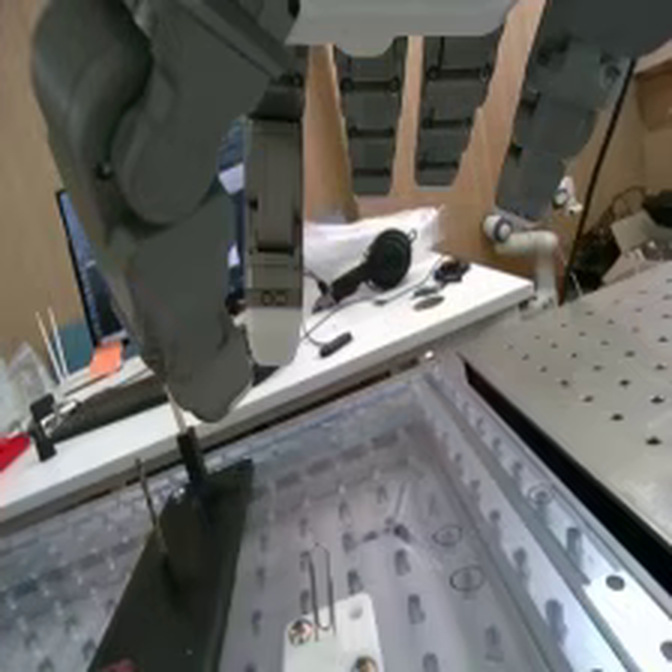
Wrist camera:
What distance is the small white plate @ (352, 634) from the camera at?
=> 17.1 centimetres
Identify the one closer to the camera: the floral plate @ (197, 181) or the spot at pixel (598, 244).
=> There isn't a floral plate in this view.
